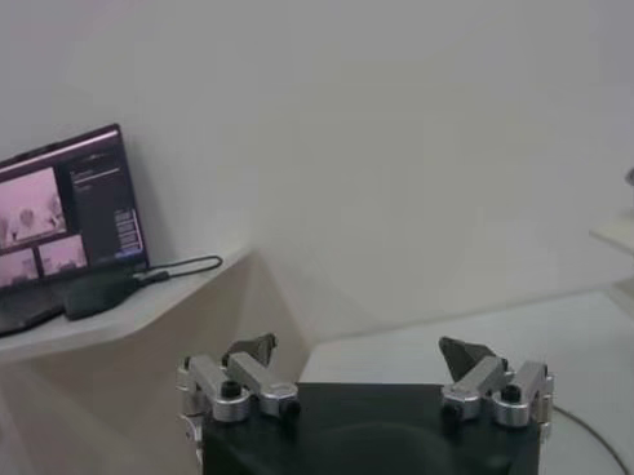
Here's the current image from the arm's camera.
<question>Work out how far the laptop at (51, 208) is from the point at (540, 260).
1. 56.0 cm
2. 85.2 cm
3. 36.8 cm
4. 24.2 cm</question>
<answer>2</answer>
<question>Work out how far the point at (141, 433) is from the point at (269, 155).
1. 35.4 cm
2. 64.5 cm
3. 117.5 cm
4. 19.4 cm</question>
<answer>2</answer>
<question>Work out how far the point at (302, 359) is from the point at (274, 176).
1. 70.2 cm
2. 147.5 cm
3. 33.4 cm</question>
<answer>3</answer>
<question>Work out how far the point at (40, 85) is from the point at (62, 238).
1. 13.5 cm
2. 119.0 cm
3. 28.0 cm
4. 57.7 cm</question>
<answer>3</answer>
